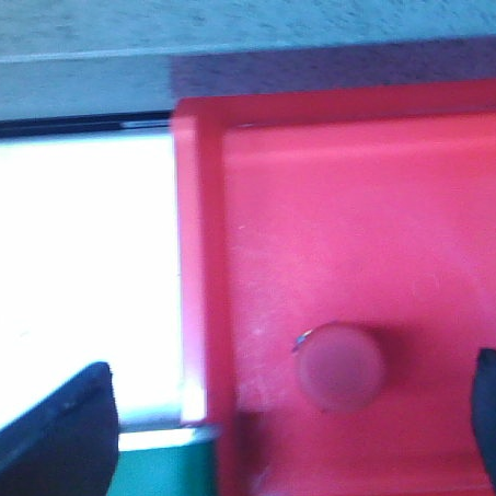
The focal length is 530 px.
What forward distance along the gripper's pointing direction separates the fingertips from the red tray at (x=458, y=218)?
0.191 m
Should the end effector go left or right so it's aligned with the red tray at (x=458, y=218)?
right
